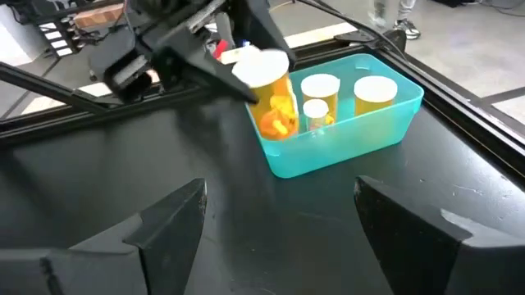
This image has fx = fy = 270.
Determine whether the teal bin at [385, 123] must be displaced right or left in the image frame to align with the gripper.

Left.

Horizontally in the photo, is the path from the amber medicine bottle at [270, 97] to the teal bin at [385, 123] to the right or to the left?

Right.

